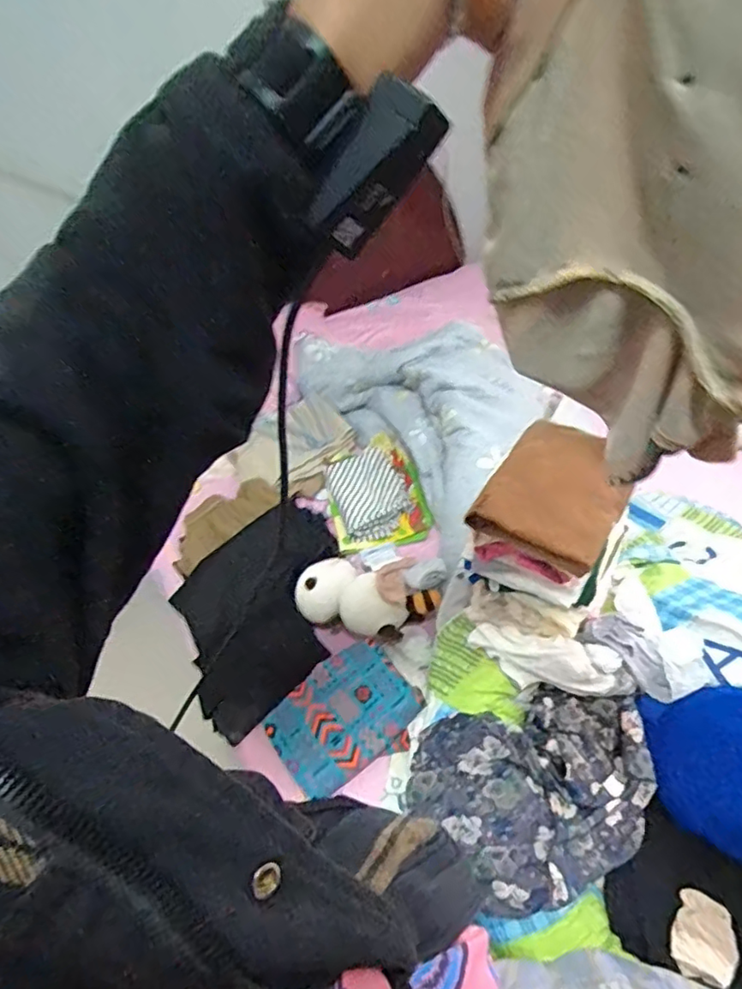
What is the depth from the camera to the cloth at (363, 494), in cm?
135.0
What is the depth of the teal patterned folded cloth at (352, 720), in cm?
97.2
